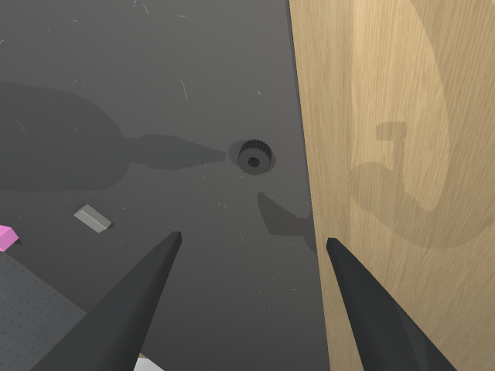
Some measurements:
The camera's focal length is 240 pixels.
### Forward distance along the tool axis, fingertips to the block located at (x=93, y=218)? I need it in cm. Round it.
16

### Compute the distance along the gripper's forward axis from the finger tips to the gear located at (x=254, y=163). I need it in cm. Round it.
12

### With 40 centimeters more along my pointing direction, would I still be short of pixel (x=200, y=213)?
No.

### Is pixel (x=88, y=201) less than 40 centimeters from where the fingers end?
Yes.

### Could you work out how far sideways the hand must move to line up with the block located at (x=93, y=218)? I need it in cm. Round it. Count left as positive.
23

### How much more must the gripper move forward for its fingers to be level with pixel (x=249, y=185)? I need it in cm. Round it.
13

